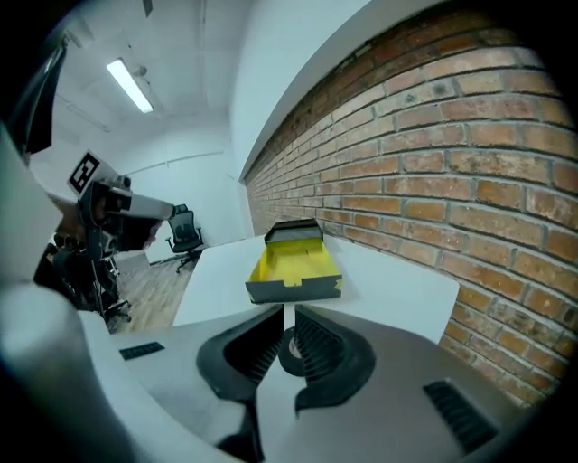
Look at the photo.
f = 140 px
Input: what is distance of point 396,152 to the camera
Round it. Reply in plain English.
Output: About 0.29 m.
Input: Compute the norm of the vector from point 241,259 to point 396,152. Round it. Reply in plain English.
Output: They're about 0.61 m apart.
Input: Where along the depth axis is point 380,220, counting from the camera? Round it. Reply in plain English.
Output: Point 380,220 sits about 0.39 m away.
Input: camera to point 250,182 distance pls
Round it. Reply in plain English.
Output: Somewhere near 2.11 m.
